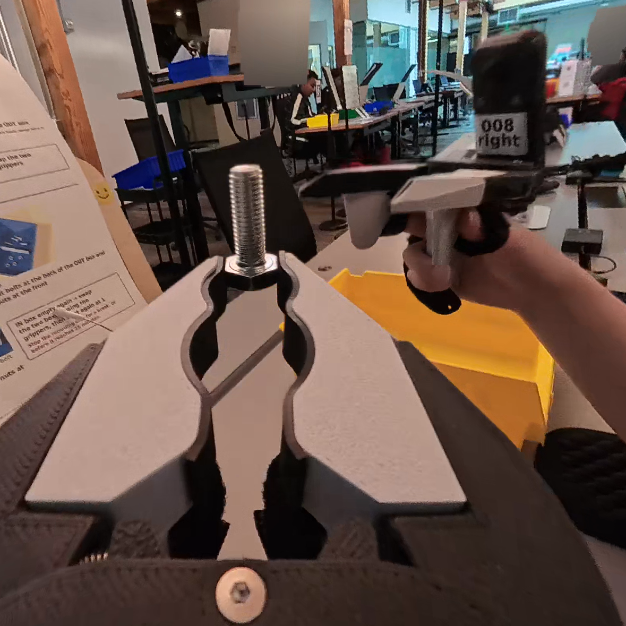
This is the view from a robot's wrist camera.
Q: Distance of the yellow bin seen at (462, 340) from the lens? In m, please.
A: About 0.659 meters
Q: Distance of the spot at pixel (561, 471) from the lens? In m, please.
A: About 0.442 meters
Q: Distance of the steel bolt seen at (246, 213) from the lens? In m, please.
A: About 0.123 meters
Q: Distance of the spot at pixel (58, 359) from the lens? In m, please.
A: About 0.374 meters
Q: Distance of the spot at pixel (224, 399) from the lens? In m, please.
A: About 0.584 meters
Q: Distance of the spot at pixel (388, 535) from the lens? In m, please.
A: About 0.066 meters
